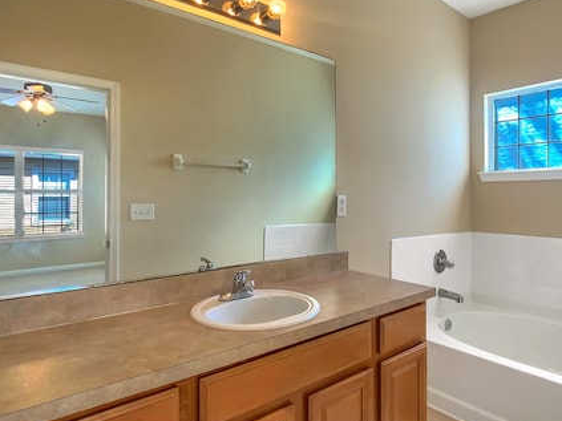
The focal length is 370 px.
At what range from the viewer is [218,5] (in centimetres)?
154

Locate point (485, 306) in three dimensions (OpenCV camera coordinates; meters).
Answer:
(1.58, 0.73, 2.72)

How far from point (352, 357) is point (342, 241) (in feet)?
2.59

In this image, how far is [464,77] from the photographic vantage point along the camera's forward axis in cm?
276

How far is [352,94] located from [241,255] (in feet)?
3.56

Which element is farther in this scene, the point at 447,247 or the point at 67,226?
the point at 447,247

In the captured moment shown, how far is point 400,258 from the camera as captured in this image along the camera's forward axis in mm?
2294

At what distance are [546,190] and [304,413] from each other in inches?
90.6

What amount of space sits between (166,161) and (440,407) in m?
2.04

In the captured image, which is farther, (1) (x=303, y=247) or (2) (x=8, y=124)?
(1) (x=303, y=247)

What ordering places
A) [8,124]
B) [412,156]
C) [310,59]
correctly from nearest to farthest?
[8,124]
[310,59]
[412,156]

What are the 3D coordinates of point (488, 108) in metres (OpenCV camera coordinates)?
(1.63, -0.80, 2.76)

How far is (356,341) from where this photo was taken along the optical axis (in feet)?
4.25

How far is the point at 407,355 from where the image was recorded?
1.47 meters

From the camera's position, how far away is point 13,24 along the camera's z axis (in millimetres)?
1162

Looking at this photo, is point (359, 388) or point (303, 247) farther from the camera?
point (303, 247)

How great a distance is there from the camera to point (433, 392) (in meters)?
2.14

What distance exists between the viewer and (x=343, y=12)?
1958mm

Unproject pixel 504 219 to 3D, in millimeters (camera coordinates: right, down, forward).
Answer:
(1687, 69, 2649)

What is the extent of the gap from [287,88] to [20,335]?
1410 millimetres

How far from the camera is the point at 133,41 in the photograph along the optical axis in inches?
54.6

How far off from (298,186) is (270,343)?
95 centimetres

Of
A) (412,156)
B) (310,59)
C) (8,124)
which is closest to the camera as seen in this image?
(8,124)
